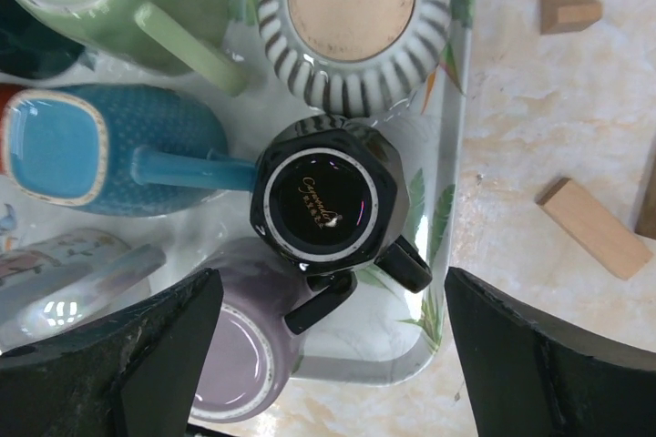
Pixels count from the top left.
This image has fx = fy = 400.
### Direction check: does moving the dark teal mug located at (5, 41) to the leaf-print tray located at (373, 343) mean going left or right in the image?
right

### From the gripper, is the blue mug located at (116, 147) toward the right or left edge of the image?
left

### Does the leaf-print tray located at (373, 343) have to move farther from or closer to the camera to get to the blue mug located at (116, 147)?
closer

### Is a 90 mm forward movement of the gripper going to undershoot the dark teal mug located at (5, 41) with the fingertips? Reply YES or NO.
YES

